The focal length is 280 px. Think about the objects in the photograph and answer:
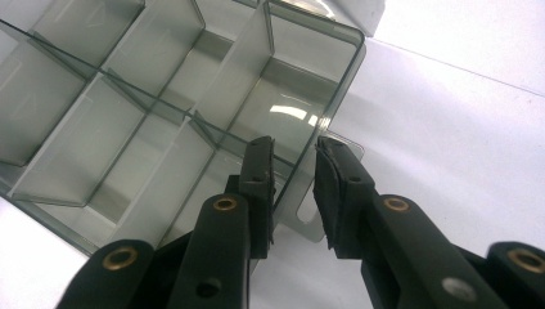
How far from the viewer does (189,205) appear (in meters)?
0.144

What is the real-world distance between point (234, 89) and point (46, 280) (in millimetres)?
137

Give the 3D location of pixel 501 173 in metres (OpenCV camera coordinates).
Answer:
(0.113, 0.009, 0.136)

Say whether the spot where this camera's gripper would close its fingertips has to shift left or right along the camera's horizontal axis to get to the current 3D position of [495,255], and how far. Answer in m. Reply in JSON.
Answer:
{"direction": "right", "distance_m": 0.038}

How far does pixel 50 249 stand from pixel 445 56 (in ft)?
0.783

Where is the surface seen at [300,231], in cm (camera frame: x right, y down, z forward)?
(1.4, 3.8, 13.7)

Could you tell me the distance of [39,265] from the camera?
0.474 ft

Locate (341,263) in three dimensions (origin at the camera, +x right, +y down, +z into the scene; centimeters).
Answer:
(3.3, 5.1, 13.1)

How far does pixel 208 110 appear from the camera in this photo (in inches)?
4.93

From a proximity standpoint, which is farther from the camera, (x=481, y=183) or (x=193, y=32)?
(x=193, y=32)

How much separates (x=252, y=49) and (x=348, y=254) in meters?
0.104

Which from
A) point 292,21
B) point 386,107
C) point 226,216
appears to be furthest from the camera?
point 386,107

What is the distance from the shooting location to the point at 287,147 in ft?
0.486

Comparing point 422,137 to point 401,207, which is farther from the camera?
point 422,137

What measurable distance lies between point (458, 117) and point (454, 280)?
124 millimetres

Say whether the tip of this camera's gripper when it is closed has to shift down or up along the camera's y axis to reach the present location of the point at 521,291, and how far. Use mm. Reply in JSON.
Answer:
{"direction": "down", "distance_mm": 19}

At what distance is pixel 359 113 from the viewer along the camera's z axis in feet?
0.495

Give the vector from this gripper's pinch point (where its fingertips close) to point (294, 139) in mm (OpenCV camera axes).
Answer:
(3, -14, 37)

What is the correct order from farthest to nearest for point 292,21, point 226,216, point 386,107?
point 386,107, point 292,21, point 226,216

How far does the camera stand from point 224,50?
6.63 inches

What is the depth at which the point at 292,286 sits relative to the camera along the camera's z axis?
0.130 metres

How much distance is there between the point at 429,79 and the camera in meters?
0.153

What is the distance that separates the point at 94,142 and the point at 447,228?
0.175 meters

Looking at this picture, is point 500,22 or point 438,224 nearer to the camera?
point 438,224

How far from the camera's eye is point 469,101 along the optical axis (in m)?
0.147

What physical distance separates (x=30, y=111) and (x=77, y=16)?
0.188 ft

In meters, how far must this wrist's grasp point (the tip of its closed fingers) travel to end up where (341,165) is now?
0.031
